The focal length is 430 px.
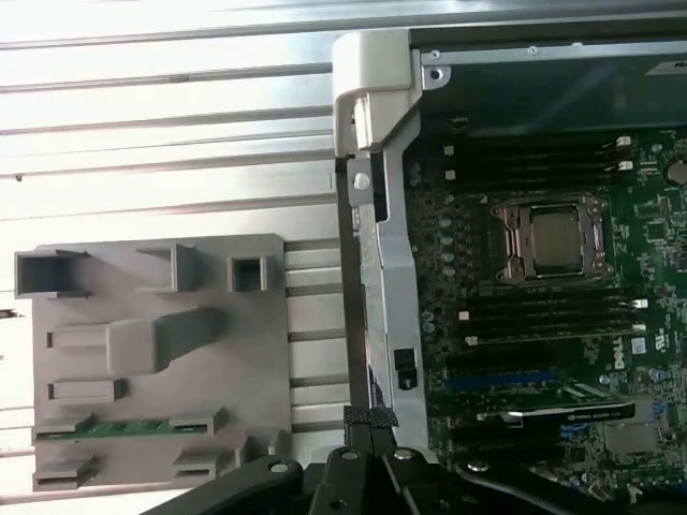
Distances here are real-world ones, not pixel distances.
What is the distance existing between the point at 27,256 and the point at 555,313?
1.404 feet

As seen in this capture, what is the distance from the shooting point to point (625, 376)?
0.359m

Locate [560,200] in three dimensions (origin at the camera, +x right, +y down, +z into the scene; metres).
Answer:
(0.187, -0.054, 0.361)

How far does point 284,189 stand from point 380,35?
0.186 m

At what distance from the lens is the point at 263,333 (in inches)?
14.38

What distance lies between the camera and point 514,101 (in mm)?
292

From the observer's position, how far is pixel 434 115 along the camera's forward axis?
30.6 centimetres

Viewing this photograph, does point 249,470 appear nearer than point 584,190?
Yes

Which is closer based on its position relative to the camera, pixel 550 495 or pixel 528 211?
pixel 550 495

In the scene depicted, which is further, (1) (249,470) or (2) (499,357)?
(2) (499,357)

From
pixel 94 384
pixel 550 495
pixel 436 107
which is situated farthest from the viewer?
pixel 94 384

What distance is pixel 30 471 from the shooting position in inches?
14.28

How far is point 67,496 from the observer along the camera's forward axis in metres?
0.363

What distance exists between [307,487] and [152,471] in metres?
0.314

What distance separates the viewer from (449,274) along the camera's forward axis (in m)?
0.351

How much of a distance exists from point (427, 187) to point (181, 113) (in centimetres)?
22.6

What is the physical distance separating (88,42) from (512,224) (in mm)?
407

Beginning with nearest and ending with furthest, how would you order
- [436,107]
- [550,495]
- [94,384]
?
1. [550,495]
2. [436,107]
3. [94,384]

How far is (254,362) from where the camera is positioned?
0.364 m

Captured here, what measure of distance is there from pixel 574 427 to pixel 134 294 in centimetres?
38.3

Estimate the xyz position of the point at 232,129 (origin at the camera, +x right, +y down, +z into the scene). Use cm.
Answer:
(-9.7, -11.9, 37.6)

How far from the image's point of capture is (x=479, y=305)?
0.355 meters

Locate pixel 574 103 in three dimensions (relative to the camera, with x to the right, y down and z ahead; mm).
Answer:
(168, -115, 303)
